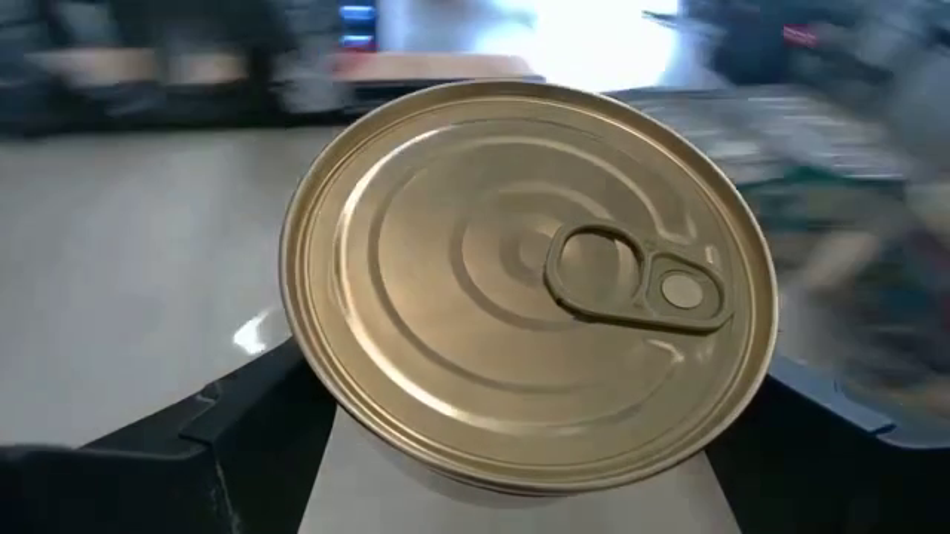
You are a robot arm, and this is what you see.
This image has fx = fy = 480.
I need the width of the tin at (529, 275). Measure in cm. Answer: 8.6 centimetres
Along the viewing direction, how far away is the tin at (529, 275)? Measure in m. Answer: 0.086 metres
